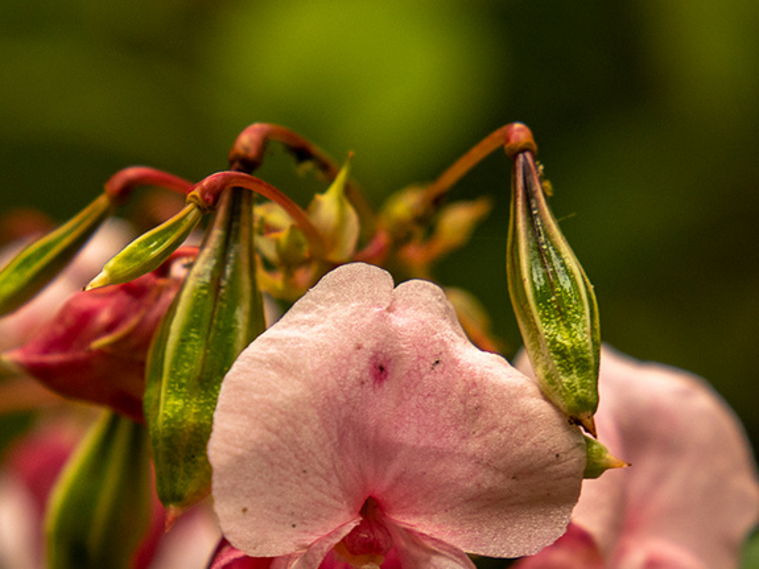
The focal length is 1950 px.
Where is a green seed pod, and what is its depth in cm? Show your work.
Location: (203, 347)
Edge pixels: (165, 502), (242, 190)
Size in pixels = √((242 − 165)² + (502 − 190)²) = 321 px
Actual size ≈ 1.8 cm
Depth = focal length × actual size / size in pixels = 1950 × 1.8 / 321 = 10.9 cm
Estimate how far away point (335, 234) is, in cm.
12.2
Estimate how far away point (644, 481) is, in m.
0.134
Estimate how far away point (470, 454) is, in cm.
11.0
